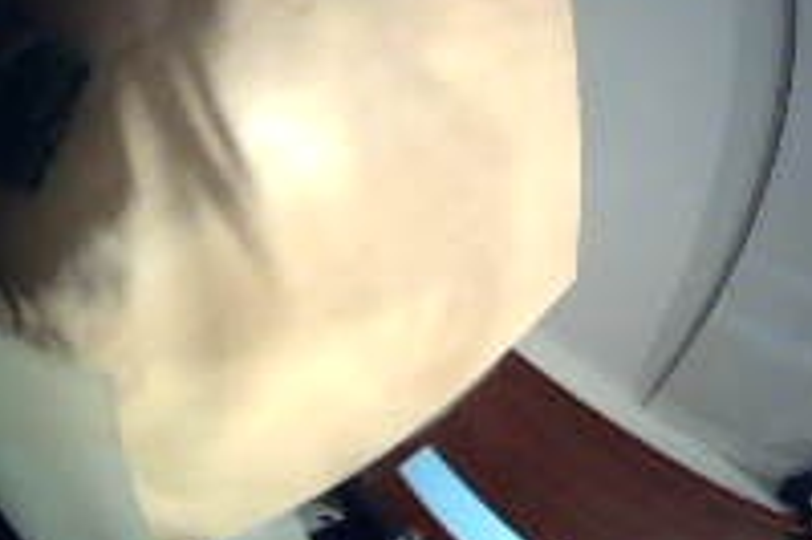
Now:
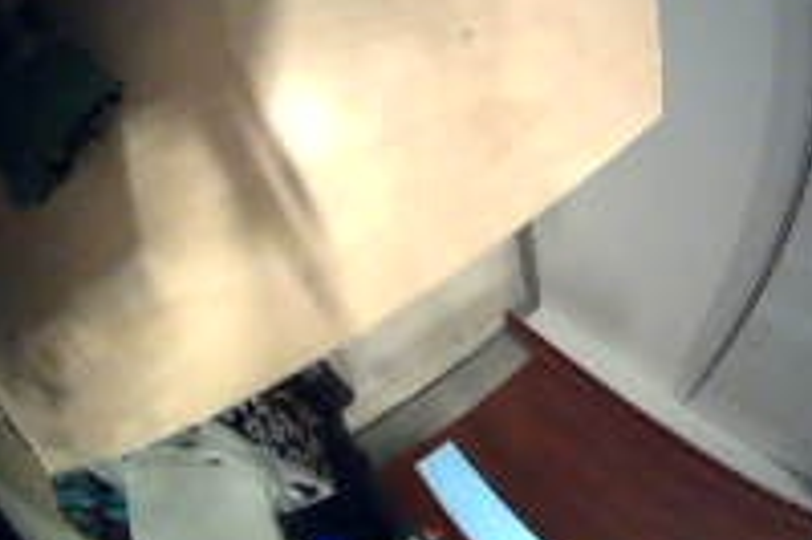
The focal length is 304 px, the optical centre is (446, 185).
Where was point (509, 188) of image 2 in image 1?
[444, 388]
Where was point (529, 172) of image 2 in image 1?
[458, 375]
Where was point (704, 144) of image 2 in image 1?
[653, 197]
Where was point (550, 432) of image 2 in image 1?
[518, 433]
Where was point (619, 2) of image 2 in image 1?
[539, 241]
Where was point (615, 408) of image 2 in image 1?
[577, 410]
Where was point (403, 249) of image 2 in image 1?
[386, 432]
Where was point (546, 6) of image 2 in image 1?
[469, 300]
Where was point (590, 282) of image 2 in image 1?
hidden
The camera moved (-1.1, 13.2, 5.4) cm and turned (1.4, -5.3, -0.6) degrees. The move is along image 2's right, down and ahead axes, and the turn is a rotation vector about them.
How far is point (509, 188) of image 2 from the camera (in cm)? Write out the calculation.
In image 1: (444, 388)
Lens distortion: too large to triangulate
Estimated depth: about 11.4 cm
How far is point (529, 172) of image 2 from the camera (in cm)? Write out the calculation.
In image 1: (458, 375)
Lens distortion: too large to triangulate
Estimated depth: about 11.8 cm
